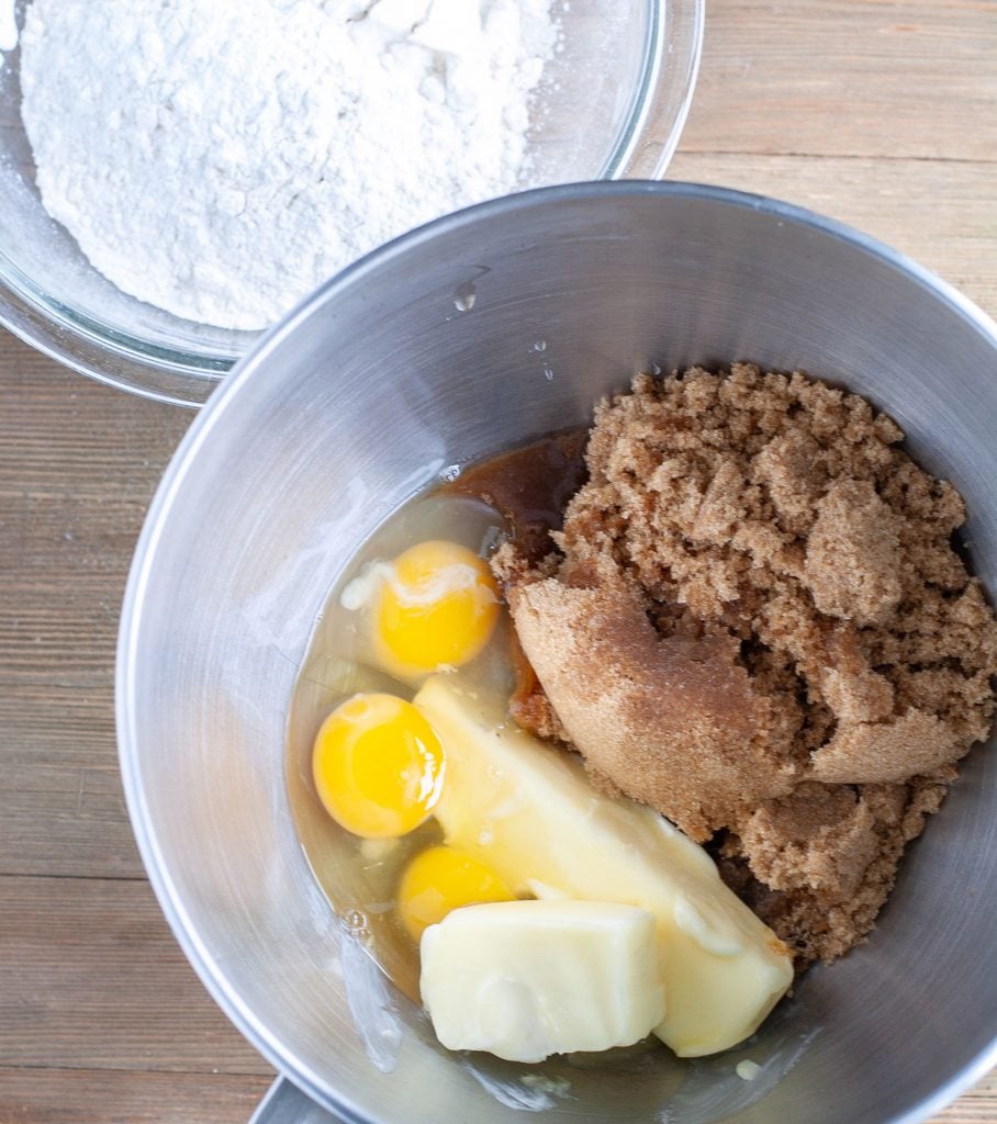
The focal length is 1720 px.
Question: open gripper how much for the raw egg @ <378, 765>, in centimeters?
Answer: 3 cm.

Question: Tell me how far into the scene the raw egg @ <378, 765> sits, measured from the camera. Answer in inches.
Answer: 17 in.

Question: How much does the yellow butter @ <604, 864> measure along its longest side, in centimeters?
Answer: 12 cm.

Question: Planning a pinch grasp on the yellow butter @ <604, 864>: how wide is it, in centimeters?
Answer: 3 cm.

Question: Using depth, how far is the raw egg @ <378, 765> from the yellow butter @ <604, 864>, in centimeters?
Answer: 6 cm.

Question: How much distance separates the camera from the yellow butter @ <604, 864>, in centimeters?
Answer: 42 cm.

